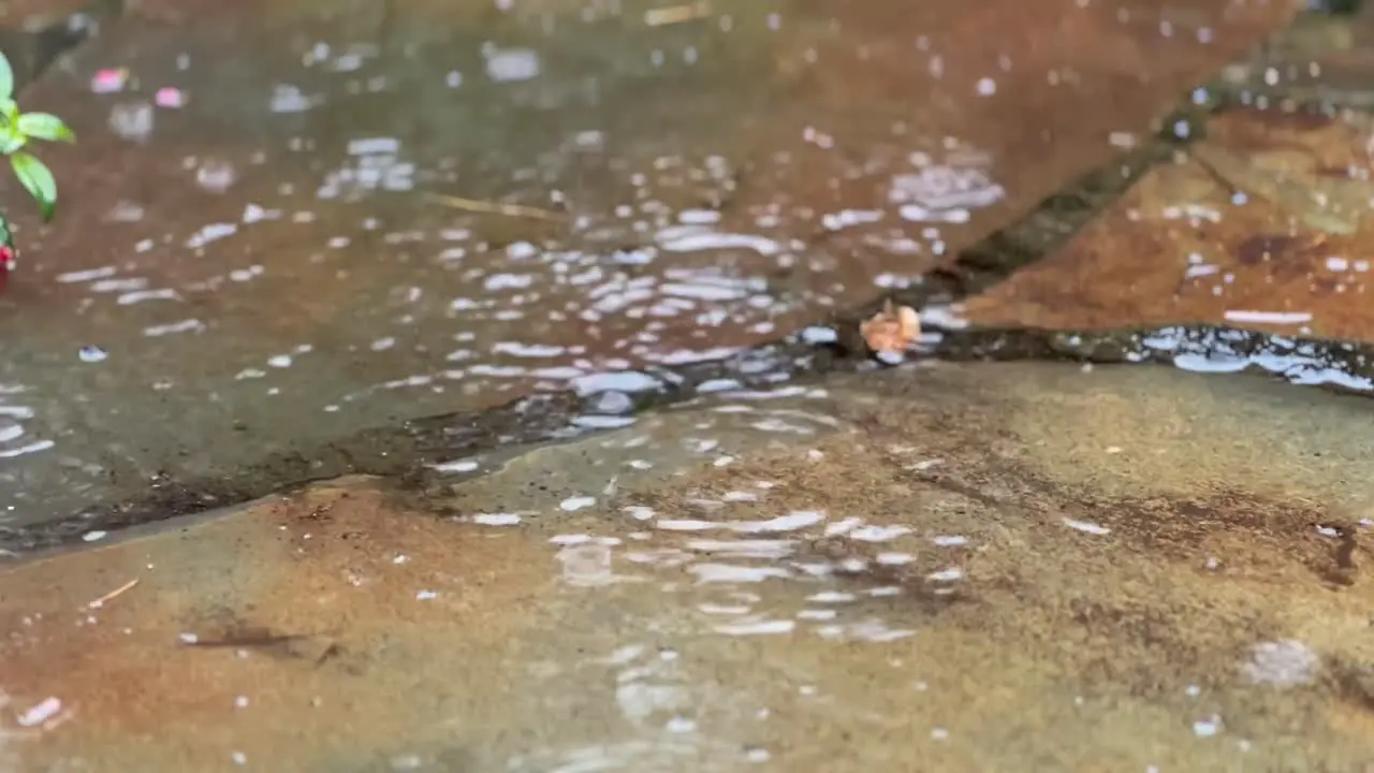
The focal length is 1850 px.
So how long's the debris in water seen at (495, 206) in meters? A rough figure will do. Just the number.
0.06
